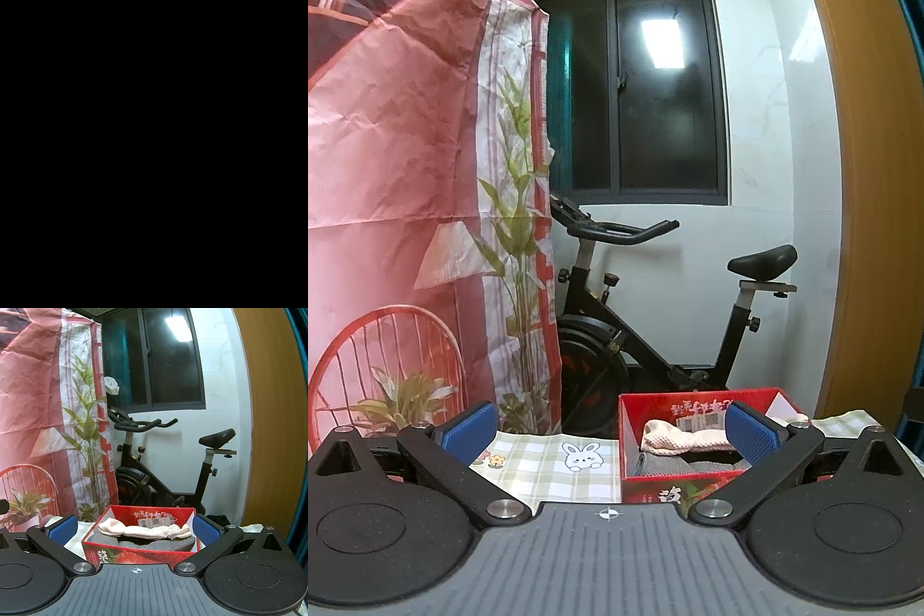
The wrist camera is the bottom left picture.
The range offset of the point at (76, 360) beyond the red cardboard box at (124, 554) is 457 mm.
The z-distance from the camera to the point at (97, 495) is 1093 mm.
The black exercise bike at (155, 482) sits 1292 mm from the camera.
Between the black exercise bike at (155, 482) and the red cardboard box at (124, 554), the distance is 907 mm.
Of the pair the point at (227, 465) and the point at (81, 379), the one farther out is the point at (227, 465).
